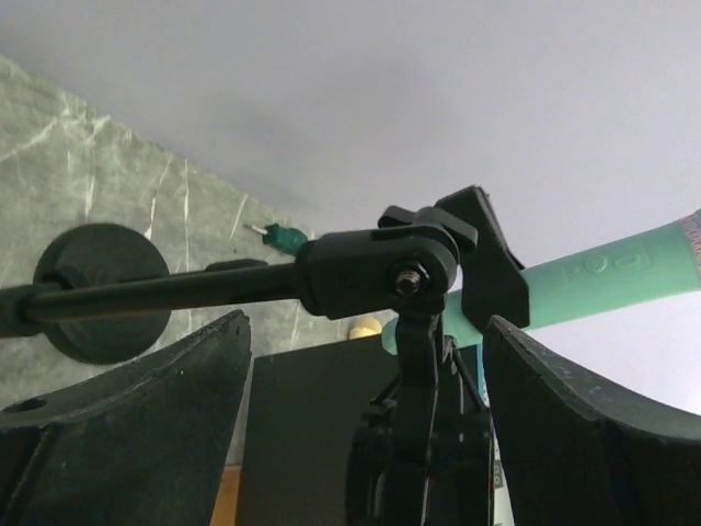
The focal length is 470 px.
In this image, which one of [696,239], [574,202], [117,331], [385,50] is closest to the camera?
[696,239]

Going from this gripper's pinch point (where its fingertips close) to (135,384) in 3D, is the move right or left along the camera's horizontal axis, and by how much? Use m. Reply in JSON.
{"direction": "left", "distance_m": 0.045}

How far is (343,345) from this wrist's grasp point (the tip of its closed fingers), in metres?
0.259

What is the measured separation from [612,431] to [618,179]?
55.1 cm

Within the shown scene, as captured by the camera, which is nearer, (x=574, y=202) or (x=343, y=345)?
(x=343, y=345)

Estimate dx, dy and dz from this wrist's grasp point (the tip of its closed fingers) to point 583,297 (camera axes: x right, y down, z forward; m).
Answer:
(0.110, -0.001, 0.077)

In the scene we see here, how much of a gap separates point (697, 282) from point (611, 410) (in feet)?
0.583

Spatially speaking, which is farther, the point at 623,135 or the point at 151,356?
the point at 623,135

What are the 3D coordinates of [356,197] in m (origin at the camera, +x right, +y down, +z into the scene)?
(0.009, -0.080, 0.581)

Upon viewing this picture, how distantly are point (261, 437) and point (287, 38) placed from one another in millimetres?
354

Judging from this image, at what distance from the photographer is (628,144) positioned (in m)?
0.452

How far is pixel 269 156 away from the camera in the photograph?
1.579ft

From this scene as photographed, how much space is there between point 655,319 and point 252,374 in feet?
2.229

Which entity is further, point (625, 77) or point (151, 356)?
point (625, 77)

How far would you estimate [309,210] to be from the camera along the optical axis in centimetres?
61.8

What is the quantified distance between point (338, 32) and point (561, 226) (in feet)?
1.580

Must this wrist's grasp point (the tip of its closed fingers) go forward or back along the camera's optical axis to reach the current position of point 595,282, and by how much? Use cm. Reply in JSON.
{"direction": "forward", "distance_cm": 7.3}

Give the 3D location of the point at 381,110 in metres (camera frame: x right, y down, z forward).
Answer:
(0.028, -0.132, 0.409)

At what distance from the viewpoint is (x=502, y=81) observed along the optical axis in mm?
367

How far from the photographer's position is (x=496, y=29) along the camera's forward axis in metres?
0.316

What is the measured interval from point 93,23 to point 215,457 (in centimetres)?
30.9

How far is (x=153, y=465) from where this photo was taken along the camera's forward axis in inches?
3.55

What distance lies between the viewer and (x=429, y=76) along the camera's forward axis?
0.364 meters

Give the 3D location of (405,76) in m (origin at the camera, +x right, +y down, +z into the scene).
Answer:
(0.043, -0.145, 0.365)

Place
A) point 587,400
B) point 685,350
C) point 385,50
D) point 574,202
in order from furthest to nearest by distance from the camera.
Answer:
point 685,350
point 574,202
point 385,50
point 587,400

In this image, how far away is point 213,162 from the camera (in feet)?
1.607

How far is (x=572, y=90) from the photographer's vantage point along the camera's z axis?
1.226ft
